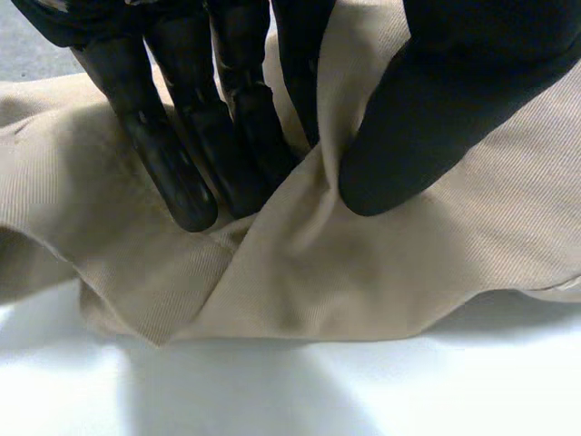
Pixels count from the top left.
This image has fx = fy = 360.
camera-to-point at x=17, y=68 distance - 48.6 cm
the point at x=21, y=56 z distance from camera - 48.4 cm
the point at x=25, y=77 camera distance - 49.4 cm
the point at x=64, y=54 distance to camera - 51.2 cm
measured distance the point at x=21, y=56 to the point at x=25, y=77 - 2.6 cm
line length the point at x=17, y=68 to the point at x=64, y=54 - 6.3 cm
